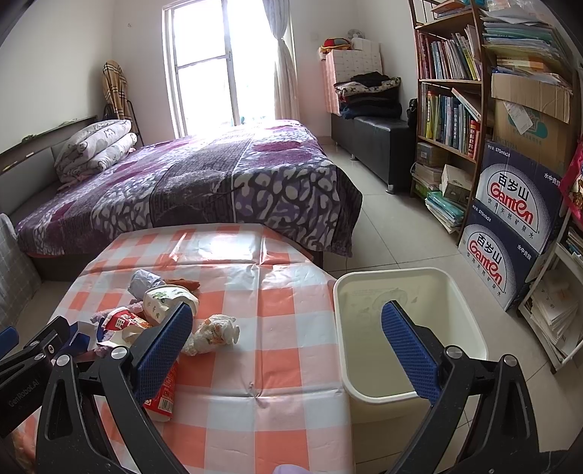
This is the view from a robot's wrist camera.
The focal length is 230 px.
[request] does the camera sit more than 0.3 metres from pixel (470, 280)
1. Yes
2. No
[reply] 1.
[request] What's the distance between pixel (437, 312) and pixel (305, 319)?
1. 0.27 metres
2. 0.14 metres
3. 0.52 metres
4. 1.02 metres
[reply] 1.
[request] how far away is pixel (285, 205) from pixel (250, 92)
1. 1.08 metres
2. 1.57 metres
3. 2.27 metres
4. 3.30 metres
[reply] 3.
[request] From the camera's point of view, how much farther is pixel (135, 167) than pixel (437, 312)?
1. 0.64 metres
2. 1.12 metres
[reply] 1.
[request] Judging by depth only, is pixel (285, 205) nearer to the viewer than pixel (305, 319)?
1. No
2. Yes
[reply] 1.
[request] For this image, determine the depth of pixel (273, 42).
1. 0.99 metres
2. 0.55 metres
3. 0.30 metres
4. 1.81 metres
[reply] 4.
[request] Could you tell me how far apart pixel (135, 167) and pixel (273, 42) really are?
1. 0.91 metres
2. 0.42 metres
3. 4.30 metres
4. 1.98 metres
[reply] 4.
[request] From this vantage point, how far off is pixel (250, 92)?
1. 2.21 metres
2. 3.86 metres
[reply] 1.
